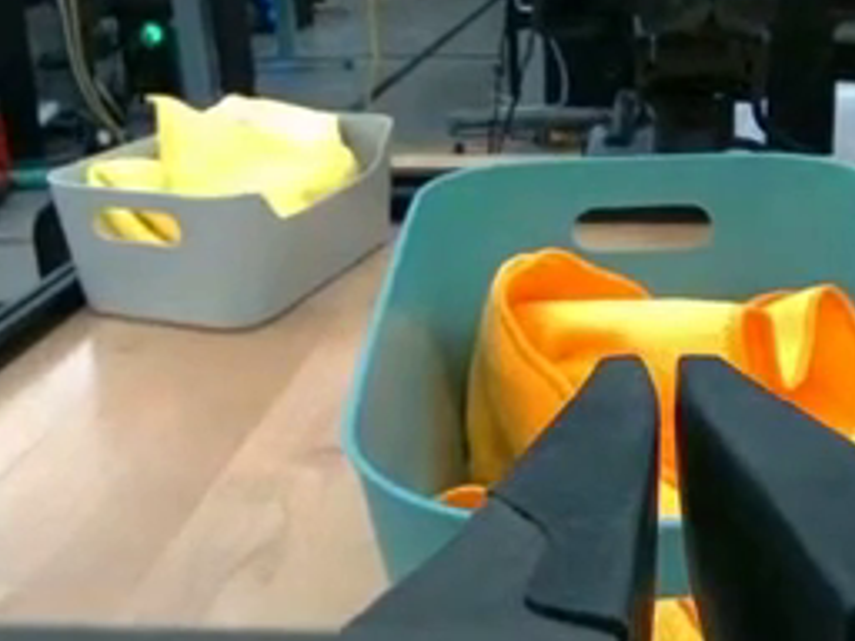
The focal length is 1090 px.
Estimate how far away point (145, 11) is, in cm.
521.7
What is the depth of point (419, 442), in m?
0.364
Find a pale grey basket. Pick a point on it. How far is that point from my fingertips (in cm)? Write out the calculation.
Where the fingertips would meet: at (664, 428), depth ≈ 11.0 cm
Pale grey basket: at (225, 278), depth ≈ 60.8 cm
Ahead = object depth - fingertip depth = 60.8 - 11.0 = 49.8 cm
Right of the fingertips ≈ -20.0 cm
Down from the fingertips ≈ 0.3 cm
Distance = √(ahead² + right² + down²) = √(49.8² + (-20.0)² + 0.3²) = 53.7 cm
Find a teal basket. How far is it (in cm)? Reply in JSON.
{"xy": [789, 208], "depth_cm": 46.5}
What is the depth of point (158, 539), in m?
0.429
